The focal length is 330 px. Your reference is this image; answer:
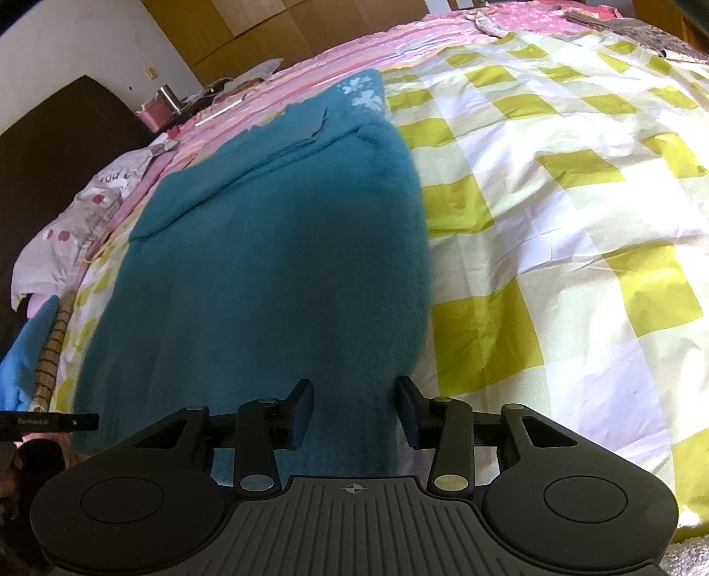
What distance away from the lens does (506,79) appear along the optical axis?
0.299 meters

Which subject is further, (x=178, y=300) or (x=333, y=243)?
(x=178, y=300)

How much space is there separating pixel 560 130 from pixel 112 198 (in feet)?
3.302

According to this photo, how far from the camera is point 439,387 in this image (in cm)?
15.6

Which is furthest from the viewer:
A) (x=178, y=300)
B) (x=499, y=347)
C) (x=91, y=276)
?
(x=91, y=276)

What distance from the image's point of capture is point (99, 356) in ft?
0.989

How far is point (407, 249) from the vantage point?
0.195 metres

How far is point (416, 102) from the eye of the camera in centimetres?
34.3

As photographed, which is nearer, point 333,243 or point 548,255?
point 548,255

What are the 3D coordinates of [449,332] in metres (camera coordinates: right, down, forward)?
(0.051, 0.014, 0.171)

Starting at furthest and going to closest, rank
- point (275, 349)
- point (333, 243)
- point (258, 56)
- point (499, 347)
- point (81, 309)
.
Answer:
point (258, 56) → point (81, 309) → point (333, 243) → point (275, 349) → point (499, 347)

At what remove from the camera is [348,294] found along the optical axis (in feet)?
0.644

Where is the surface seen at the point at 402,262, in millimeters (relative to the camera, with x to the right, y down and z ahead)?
(28, -25, 191)

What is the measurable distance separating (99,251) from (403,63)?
79.3cm

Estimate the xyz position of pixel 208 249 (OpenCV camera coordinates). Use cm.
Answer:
(-14.8, -5.7, 30.8)

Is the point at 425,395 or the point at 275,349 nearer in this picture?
the point at 425,395

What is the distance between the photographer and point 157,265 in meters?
0.347

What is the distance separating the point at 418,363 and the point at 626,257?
136 mm

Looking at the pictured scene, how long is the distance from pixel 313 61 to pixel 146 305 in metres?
1.028

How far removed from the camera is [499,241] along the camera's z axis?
0.192m

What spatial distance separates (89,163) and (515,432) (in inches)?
61.22

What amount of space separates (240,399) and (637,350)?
0.222 metres

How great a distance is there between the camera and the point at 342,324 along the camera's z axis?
0.186 m
